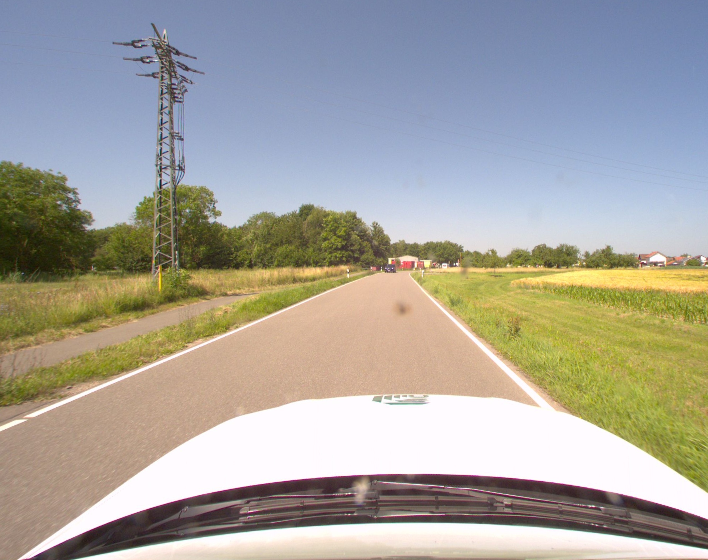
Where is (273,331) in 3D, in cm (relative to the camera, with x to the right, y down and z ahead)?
(-179, 115, 837)

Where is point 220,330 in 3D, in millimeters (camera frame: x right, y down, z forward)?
(-3177, 1189, 8993)

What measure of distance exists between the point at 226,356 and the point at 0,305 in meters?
8.83

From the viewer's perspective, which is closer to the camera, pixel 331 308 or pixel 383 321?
pixel 383 321

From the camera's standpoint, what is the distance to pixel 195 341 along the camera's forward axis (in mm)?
7922

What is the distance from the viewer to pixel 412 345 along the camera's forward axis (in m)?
6.53

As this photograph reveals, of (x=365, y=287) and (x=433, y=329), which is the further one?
(x=365, y=287)

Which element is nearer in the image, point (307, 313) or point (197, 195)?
point (307, 313)

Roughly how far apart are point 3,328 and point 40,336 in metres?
0.85

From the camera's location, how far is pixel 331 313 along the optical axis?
11043mm

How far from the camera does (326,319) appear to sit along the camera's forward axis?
999 centimetres

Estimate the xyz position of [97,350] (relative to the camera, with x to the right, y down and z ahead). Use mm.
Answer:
(-4973, 1338, 7584)

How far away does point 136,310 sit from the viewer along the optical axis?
14.7 meters

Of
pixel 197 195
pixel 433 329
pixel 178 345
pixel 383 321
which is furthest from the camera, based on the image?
pixel 197 195

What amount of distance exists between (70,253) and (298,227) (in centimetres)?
3689

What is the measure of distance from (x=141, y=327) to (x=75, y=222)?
41.6 metres

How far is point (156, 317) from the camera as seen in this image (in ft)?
44.4

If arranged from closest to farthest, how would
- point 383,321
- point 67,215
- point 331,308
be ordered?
point 383,321
point 331,308
point 67,215

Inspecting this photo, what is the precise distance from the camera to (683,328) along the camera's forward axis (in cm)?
1021

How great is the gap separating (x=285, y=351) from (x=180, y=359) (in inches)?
65.9

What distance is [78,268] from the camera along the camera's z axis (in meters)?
50.4

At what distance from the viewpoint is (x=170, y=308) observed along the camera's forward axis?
16.2 metres

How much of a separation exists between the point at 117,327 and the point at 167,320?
1.47 meters
